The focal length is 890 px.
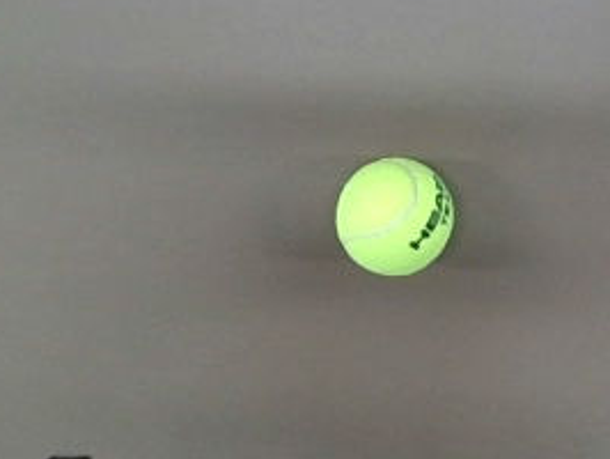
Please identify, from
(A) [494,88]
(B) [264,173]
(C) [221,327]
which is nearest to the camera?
(A) [494,88]

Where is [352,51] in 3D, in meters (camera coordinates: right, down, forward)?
(0.027, -0.102, 0.505)

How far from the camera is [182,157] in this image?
54.2 cm

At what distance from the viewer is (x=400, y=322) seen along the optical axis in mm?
557

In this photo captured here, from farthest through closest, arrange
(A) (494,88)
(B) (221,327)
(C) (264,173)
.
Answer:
(B) (221,327)
(C) (264,173)
(A) (494,88)

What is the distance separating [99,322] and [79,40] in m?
0.18

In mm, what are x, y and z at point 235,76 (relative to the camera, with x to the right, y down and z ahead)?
(-40, -89, 520)

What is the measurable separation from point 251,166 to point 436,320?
148mm

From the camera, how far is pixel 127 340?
58.7 centimetres

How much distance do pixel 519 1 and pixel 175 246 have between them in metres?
0.25

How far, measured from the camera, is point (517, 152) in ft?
1.68

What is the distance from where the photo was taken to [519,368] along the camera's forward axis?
0.56m

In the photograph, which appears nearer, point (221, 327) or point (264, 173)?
point (264, 173)

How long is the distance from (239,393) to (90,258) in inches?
4.97

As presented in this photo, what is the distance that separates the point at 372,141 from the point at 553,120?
107mm

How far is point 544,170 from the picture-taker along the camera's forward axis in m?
0.51

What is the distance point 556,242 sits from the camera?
1.724 ft

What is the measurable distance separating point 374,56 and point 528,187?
119 millimetres

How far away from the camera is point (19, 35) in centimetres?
53.0

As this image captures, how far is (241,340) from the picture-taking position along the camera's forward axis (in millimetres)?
576

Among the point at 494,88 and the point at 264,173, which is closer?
the point at 494,88

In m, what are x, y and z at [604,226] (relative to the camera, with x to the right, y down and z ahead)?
(0.179, -0.002, 0.518)
